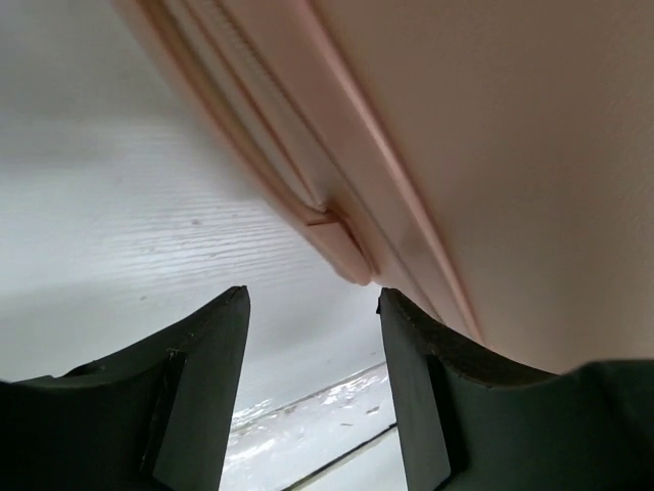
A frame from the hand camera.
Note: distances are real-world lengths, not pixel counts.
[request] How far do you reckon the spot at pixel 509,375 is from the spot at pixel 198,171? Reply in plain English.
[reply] Straight-line distance, the spot at pixel 509,375 to the spot at pixel 198,171: 0.194 meters.
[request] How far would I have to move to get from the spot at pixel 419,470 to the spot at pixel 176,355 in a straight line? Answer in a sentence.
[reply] The distance of the spot at pixel 419,470 from the spot at pixel 176,355 is about 0.060 meters.
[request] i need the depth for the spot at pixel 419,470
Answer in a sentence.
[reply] From the look of it, the spot at pixel 419,470 is 0.091 meters from the camera.
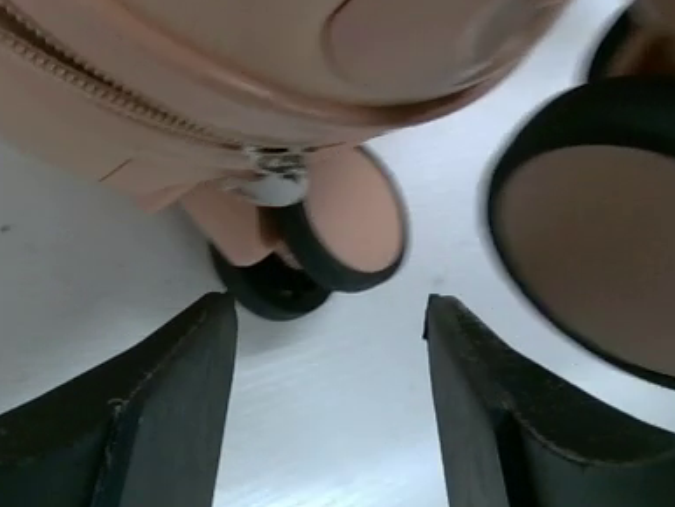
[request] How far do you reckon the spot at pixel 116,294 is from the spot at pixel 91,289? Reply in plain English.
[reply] Straight-line distance, the spot at pixel 116,294 to the spot at pixel 91,289: 0.008 meters.
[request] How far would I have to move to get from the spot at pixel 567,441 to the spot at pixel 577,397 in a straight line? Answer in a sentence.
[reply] The distance of the spot at pixel 567,441 from the spot at pixel 577,397 is about 0.019 meters.
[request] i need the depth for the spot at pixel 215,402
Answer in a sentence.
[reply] From the look of it, the spot at pixel 215,402 is 0.131 meters from the camera.
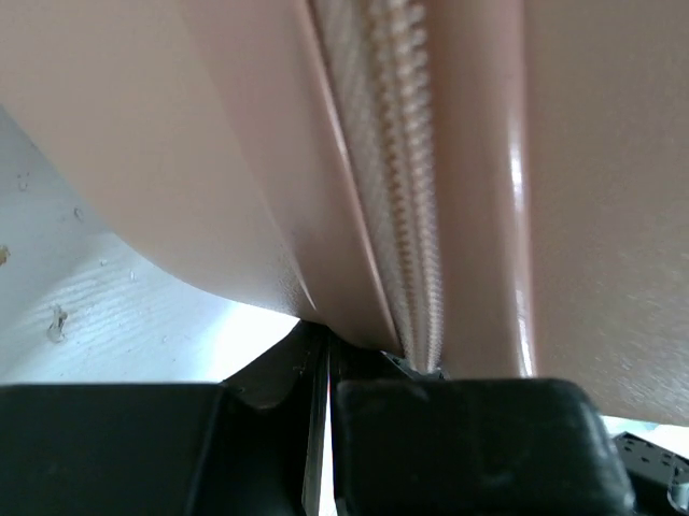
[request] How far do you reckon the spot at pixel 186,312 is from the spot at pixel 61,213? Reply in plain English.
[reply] Straight-line distance, the spot at pixel 186,312 to the spot at pixel 61,213: 0.068 meters.
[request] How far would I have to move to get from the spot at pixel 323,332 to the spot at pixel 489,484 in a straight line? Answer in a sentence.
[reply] The distance of the spot at pixel 323,332 from the spot at pixel 489,484 is about 0.081 meters.
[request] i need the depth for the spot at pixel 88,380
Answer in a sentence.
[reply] From the look of it, the spot at pixel 88,380 is 0.141 meters from the camera.
